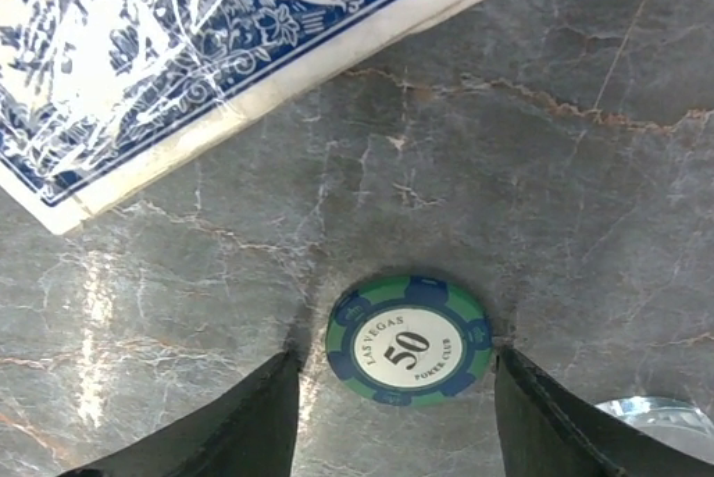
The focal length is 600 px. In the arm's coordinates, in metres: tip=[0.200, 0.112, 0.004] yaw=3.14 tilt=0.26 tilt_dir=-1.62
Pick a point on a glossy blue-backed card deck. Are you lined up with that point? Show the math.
Glossy blue-backed card deck: pixel (88, 64)
Where the gripper would land: (396, 360)
Offset right in the image ~ -0.044 m
Offset up in the image ~ 0.077 m
Image right, in the arm's axes = (cos(yaw), sin(yaw)) = (cos(3.14), sin(3.14)) = (-1.000, 0.002)
Image up, in the arm's axes = (-sin(yaw), cos(yaw)) = (-0.002, -1.000)
Move = offset right * image right + offset up * image up = -0.044 * (-1.000, 0.002) + 0.077 * (-0.002, -1.000) = (0.044, -0.077) m
New position = tip + move = (0.200, 0.112) + (0.044, -0.077) = (0.244, 0.035) m
Length of the move = sqrt(0.044**2 + (-0.077)**2) = 0.089 m
Lined up (within 0.02 m)? 0.089 >= 0.02, so no
